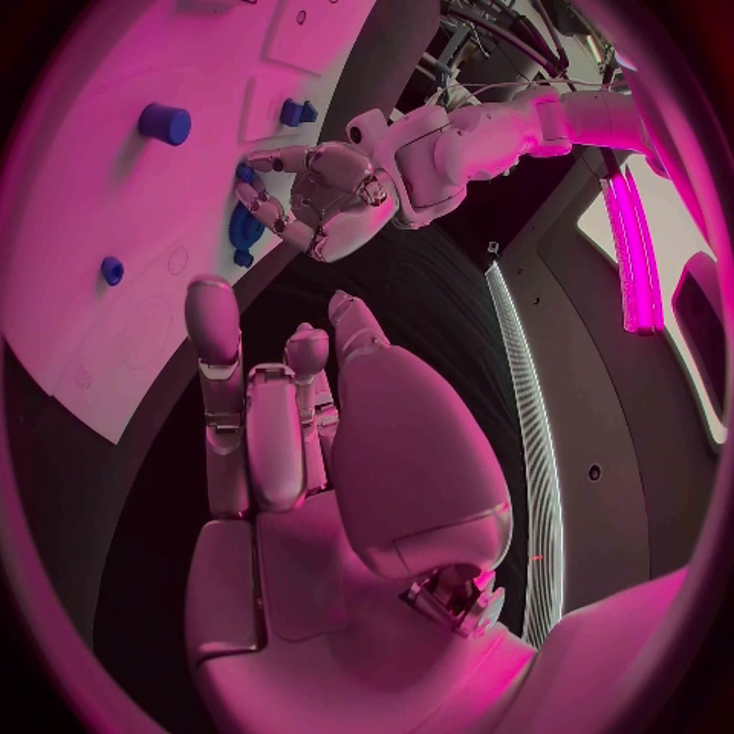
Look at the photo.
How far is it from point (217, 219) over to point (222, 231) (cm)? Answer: 1.4 centimetres
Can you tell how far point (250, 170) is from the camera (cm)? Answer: 15.0 centimetres
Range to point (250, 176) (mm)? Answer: 152 millimetres
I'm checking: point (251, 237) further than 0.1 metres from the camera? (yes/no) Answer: yes
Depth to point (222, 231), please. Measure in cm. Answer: 17.1 centimetres
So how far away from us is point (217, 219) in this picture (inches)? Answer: 6.2 inches
